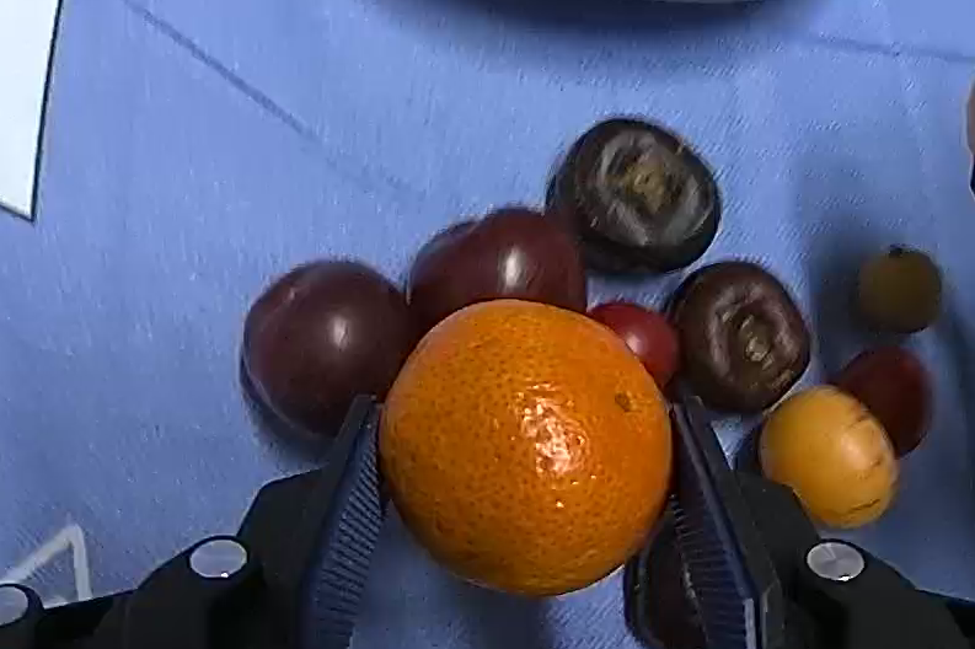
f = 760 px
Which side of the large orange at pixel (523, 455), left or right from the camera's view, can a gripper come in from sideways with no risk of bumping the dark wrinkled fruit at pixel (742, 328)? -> Left
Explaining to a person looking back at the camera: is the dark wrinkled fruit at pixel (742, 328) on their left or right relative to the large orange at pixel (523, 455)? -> Left
